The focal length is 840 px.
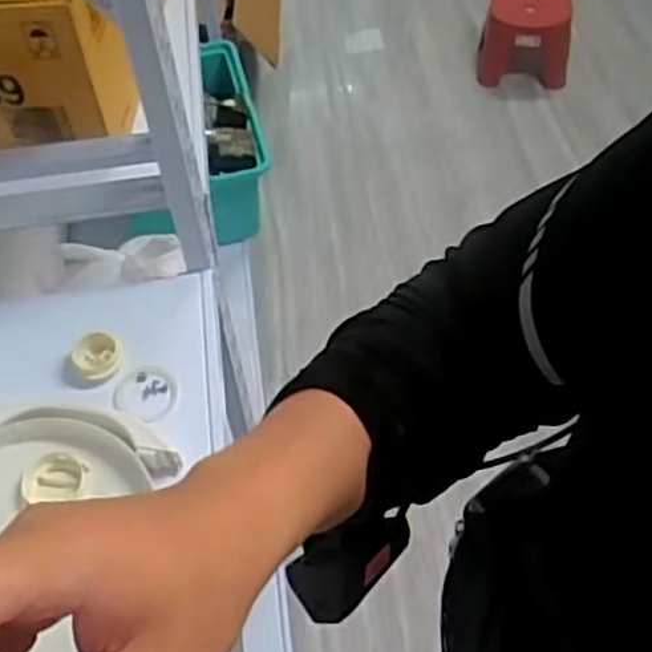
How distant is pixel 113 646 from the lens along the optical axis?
0.277 meters

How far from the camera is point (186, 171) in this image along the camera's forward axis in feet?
2.576

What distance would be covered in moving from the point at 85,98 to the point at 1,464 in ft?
1.273

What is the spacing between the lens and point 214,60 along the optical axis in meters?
2.138

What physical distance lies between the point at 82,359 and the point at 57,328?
124 millimetres

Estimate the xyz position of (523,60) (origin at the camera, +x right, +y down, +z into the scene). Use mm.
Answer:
(591, -796, 2514)

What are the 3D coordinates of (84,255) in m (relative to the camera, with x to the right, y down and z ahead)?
(-0.476, -0.139, 1.630)

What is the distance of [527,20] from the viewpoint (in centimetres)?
244.3

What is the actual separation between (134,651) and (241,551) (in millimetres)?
50

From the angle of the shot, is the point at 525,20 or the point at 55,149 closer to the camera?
the point at 55,149

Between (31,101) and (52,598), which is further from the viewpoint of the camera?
(31,101)

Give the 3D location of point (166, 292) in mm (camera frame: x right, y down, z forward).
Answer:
(-167, -35, 870)

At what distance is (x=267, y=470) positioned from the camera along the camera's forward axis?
1.137ft

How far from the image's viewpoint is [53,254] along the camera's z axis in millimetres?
1584

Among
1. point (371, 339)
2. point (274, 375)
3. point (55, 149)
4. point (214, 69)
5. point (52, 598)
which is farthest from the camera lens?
point (214, 69)

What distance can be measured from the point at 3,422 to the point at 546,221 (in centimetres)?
50.2

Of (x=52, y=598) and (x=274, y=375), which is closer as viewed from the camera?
(x=52, y=598)

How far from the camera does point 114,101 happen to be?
3.145 ft

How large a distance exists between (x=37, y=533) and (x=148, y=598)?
0.136 ft

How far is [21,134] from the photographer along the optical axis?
34.88 inches

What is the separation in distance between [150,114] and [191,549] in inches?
19.70

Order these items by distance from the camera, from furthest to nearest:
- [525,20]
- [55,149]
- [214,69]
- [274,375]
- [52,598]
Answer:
[525,20], [214,69], [274,375], [55,149], [52,598]

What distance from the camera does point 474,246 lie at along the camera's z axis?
47.1 centimetres
